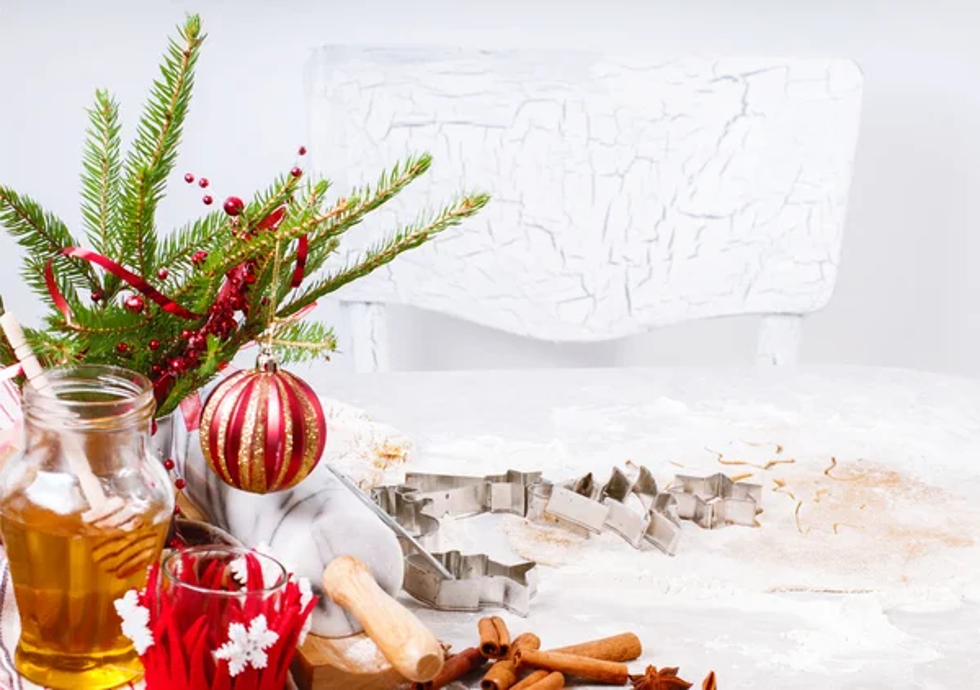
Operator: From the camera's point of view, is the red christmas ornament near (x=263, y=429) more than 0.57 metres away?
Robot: yes
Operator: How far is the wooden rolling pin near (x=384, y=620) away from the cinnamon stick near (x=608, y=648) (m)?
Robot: about 0.160 metres
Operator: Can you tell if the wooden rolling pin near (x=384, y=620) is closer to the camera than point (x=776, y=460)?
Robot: yes
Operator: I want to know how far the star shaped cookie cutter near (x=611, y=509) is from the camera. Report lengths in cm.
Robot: about 129.8 centimetres
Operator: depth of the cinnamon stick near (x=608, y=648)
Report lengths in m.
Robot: about 1.116 metres
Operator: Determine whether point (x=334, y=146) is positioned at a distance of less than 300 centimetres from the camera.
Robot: yes
